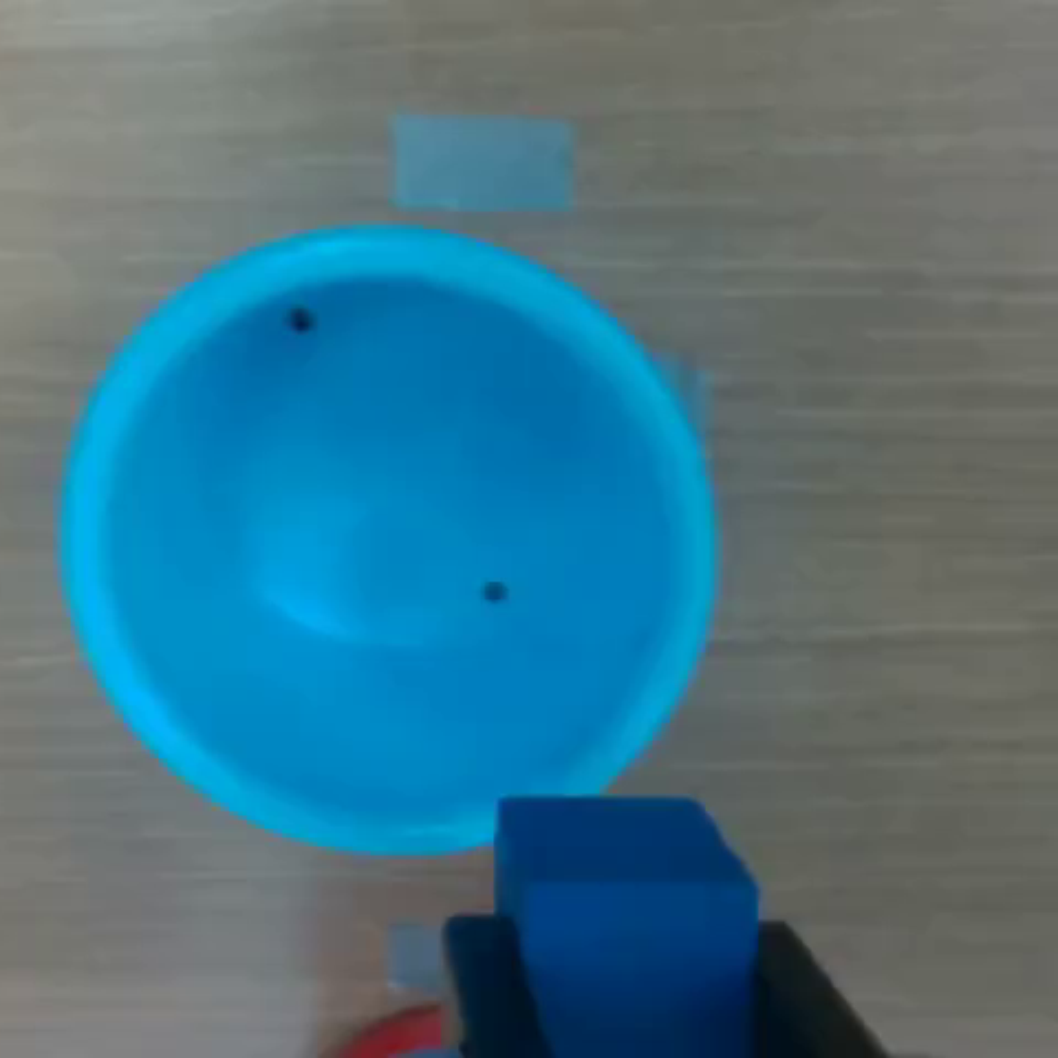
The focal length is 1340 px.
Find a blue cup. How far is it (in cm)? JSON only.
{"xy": [389, 527], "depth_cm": 27.3}
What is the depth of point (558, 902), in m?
0.149
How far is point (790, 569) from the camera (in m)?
0.275
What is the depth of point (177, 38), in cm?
25.4
